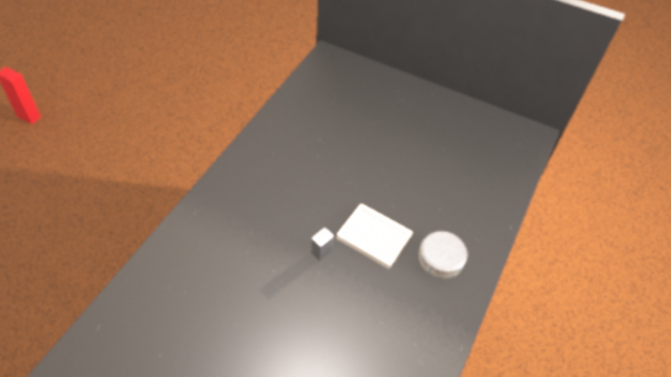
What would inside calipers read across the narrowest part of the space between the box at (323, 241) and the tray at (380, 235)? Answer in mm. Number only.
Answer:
27
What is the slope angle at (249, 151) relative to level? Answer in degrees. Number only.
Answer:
0
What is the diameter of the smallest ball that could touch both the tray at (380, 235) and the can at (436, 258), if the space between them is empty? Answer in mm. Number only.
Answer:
28
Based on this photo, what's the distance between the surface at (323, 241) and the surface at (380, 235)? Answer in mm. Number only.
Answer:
129
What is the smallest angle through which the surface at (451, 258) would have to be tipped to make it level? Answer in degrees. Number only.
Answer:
1
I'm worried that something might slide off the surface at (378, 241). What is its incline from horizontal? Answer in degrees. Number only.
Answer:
1
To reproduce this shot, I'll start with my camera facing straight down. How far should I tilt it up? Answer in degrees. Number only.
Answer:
37
